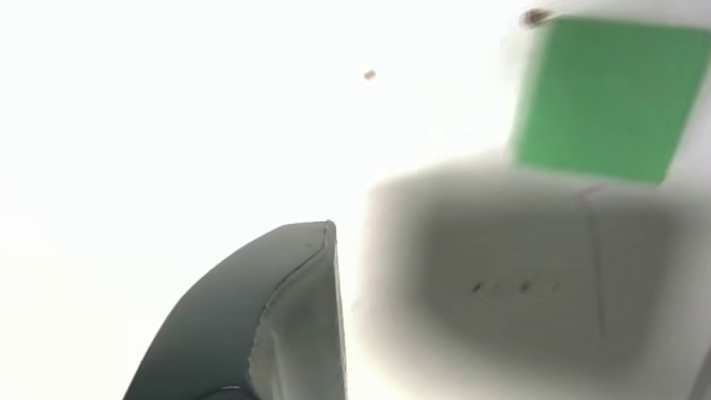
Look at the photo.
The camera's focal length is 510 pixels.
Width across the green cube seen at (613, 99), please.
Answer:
4cm
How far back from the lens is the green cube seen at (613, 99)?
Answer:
14cm
